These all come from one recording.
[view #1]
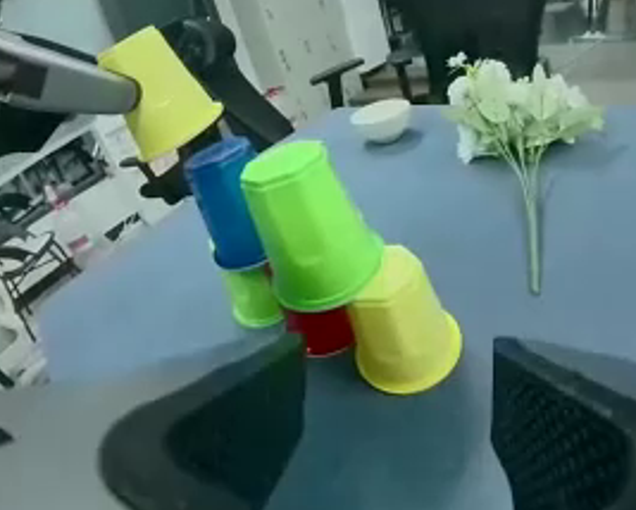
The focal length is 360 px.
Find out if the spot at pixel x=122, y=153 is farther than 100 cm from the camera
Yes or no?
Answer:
yes
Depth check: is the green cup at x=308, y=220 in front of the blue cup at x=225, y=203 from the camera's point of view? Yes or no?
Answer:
yes
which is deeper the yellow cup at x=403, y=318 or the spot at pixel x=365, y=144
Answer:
the spot at pixel x=365, y=144
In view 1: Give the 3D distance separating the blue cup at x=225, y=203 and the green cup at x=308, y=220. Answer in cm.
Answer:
approx. 8.9 cm
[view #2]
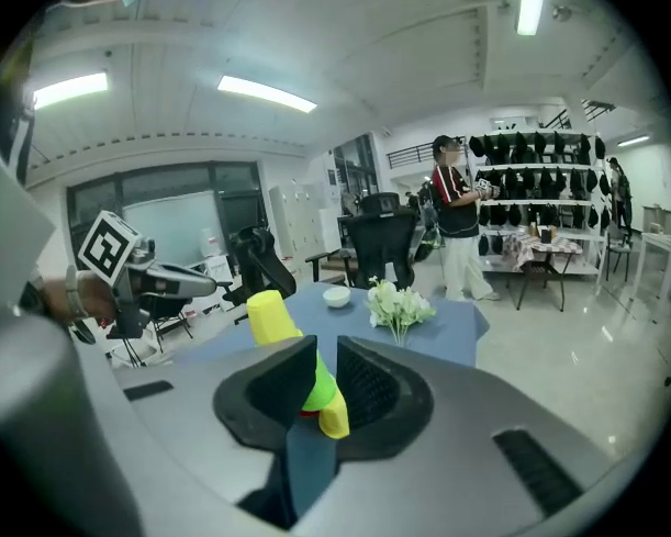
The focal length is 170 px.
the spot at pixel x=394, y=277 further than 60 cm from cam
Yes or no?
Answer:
yes
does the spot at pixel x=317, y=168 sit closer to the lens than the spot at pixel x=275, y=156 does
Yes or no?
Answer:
no
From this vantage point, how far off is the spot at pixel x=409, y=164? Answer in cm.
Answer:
approx. 537.3 cm
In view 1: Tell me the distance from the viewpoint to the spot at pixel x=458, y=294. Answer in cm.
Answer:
approx. 27.5 cm
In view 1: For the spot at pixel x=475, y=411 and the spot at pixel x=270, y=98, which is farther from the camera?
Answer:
the spot at pixel x=270, y=98
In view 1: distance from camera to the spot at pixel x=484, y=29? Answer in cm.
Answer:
approx. 89.8 cm
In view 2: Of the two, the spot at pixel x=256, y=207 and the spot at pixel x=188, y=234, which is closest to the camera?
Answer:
the spot at pixel x=188, y=234
